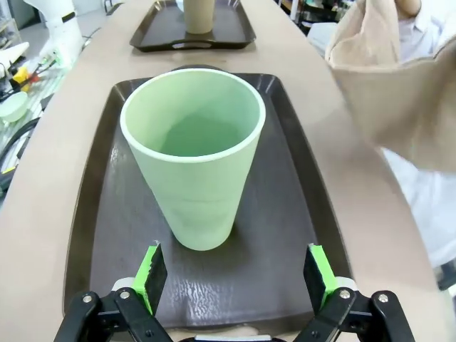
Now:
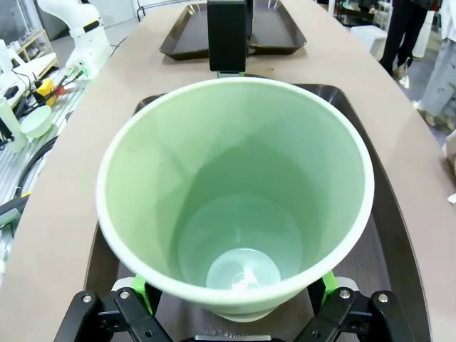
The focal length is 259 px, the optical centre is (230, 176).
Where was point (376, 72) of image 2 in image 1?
[316, 64]
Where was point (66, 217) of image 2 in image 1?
[52, 178]
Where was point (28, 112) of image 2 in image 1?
[5, 98]
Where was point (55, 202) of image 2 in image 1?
[41, 167]
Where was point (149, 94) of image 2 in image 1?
[120, 80]
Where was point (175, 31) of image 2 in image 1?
[143, 26]
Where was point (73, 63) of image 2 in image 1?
[47, 53]
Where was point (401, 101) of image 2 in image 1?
[334, 88]
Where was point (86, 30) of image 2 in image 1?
[64, 21]
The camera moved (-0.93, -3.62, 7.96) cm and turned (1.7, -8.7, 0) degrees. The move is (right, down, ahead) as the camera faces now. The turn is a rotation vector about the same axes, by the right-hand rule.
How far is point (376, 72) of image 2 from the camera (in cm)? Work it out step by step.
Same point in image 1: (316, 64)
Lens distortion: too large to triangulate
Estimated depth ~ 39.8 cm
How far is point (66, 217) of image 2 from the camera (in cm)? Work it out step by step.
Same point in image 1: (52, 178)
Lens distortion: too large to triangulate
Estimated depth ~ 26.0 cm
